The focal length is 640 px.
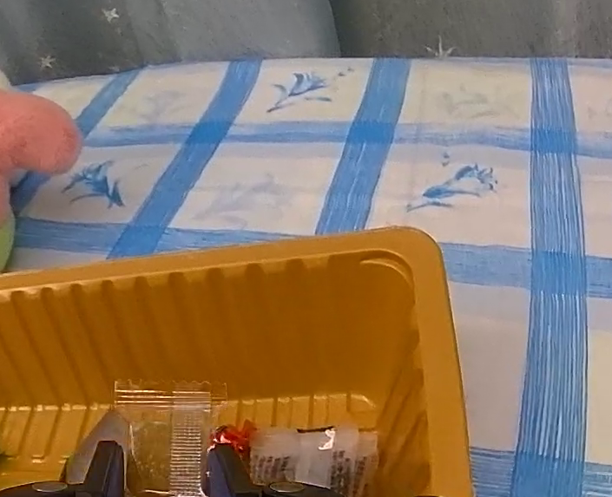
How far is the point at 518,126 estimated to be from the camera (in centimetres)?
39.3

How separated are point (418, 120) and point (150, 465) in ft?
1.073

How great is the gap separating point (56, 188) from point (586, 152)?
0.351 meters

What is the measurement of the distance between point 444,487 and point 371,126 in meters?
0.290

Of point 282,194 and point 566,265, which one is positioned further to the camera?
point 282,194

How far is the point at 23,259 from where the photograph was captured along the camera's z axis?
1.245ft

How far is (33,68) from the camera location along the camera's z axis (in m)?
0.649

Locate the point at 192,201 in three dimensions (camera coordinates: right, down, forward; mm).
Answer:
(-69, -29, 392)

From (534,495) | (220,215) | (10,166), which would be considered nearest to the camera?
(534,495)

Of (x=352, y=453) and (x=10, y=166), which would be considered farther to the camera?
(x=10, y=166)

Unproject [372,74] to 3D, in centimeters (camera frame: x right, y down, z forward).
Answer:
(5.3, -12.8, 46.9)

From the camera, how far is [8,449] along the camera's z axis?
0.272m

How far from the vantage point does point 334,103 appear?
448 mm

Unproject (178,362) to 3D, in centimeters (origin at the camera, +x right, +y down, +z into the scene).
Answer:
(-5.4, 4.9, 26.9)

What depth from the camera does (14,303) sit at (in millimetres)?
259

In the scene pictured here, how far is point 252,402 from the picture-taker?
27.3 centimetres

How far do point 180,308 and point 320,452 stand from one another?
80 millimetres

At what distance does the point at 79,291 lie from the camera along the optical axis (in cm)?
25.5

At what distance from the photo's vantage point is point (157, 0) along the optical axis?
51.3 centimetres

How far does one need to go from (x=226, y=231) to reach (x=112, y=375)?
11.9cm

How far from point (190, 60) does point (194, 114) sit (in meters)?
0.096

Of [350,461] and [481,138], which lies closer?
[350,461]

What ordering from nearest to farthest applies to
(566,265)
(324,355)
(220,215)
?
(324,355) → (566,265) → (220,215)
